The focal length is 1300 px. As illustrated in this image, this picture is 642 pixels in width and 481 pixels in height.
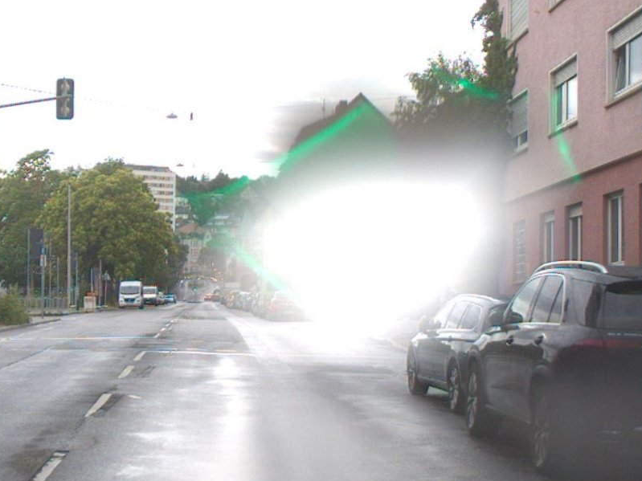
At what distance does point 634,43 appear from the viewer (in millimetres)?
25536

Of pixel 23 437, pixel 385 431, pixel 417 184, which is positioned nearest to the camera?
pixel 23 437

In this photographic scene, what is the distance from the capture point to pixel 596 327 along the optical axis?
10527 mm

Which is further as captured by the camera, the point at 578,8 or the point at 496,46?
the point at 496,46

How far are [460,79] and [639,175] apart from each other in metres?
57.0

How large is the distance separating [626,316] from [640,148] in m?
14.3

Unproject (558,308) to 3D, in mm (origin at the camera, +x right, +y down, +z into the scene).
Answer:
(2104, 579, 11671)

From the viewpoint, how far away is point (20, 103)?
106 ft

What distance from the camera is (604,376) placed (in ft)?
34.6

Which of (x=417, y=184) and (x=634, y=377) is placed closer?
(x=634, y=377)

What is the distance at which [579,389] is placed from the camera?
10502 millimetres

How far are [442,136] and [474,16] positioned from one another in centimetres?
3009

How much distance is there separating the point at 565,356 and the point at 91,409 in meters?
6.41

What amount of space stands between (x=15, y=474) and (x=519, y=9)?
86.1 feet

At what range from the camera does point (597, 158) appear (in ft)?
88.0

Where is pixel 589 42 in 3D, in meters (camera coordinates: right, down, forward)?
(5.58, -3.91, 27.62)

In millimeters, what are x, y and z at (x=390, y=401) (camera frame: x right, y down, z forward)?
(949, 2107, 17797)

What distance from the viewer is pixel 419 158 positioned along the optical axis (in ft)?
209

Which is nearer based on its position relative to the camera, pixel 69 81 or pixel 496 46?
pixel 69 81

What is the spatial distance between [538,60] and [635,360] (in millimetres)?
21919

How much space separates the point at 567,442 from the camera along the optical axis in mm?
10723

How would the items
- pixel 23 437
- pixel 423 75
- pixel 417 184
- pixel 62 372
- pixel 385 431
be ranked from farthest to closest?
pixel 423 75
pixel 417 184
pixel 62 372
pixel 385 431
pixel 23 437

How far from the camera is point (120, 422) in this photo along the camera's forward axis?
13939 mm
